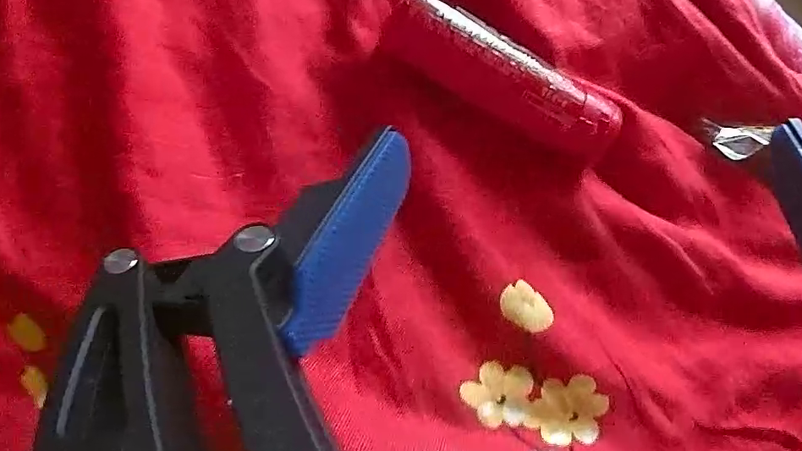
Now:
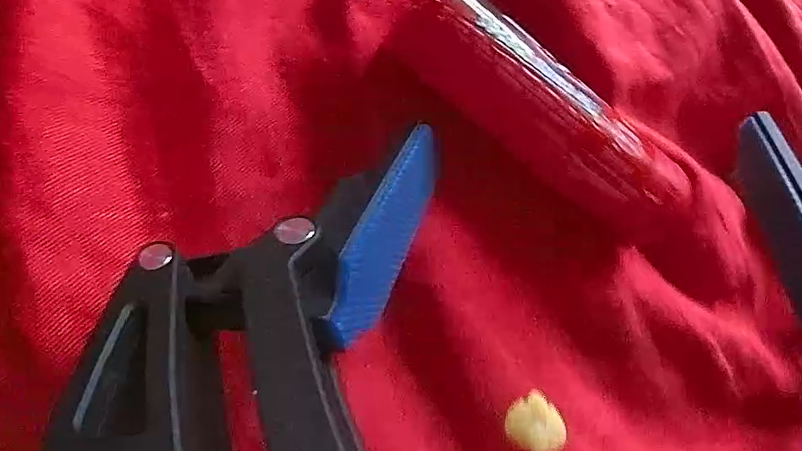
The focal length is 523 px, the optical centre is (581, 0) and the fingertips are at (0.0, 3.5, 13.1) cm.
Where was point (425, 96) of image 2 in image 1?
[412, 75]
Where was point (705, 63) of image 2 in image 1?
[631, 29]
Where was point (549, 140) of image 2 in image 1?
[506, 93]
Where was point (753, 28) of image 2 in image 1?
out of view
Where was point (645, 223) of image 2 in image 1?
[589, 145]
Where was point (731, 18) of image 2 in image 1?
out of view
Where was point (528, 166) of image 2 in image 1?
[494, 112]
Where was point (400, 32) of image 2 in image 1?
[388, 31]
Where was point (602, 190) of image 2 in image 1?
[553, 124]
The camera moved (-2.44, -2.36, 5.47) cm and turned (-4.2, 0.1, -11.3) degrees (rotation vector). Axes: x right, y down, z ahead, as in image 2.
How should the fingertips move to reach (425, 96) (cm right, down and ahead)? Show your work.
In image 1: (412, 75)
Lens distortion: small
Corrected for the turn = (412, 75) rotated by (4.2, -0.1, 11.3) degrees = (404, 2)
Shift in y = 2 − 96 = -94 px
Pixels from centre = 2 − 0 = 2 px
Depth = (focal length × move down − pixels from centre × move ahead) ÷ shift = (523 × (-2.36) − 2 × 5.47) ÷ (-94) = (-1234.28 − 10.94) ÷ (-94) = -1245.22 ÷ (-94) = 13.2 cm
Right of the camera ≈ -4.1 cm
Down from the camera ≈ 2.5 cm
Offset = (right, down, depth) − fingertips = (-4.1, 2.5, 13.2) − (0.0, 3.5, 13.1) = (-4.1, -1.0, 0.1) cm
Between the fingers? maybe
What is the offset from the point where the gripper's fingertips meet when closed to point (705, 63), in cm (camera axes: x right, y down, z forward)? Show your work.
In image 1: (631, 29)
Lens distortion: small
Corrected for the turn = (631, 29) rotated by (4.2, -0.1, 11.3) degrees = (627, 0)
Shift in x = 627 − 705 = -78 px
Pixels from centre = 627 − 581 = 46 px
Depth = (focal length × move right − pixels from centre × move ahead) ÷ shift = (523 × (-2.44) − 46 × 5.47) ÷ (-78) = (-1276.12 − 251.62) ÷ (-78) = -1527.74 ÷ (-78) = 19.6 cm
Right of the camera ≈ 4.8 cm
Down from the camera ≈ 2.4 cm
Offset = (right, down, depth) − fingertips = (4.8, 2.4, 19.6) − (0.0, 3.5, 13.1) = (4.8, -1.1, 6.5) cm
Between the fingers? no
